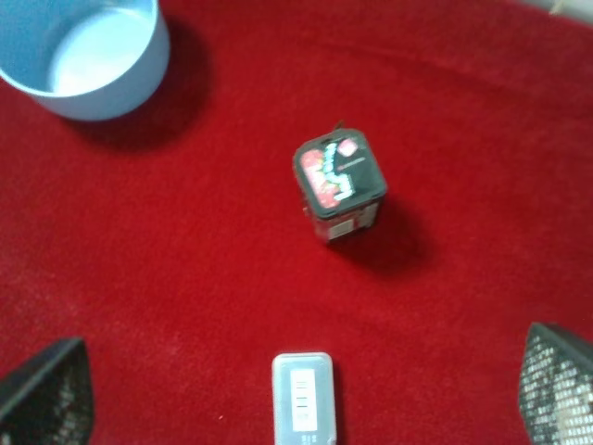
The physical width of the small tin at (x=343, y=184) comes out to 0.043 m.
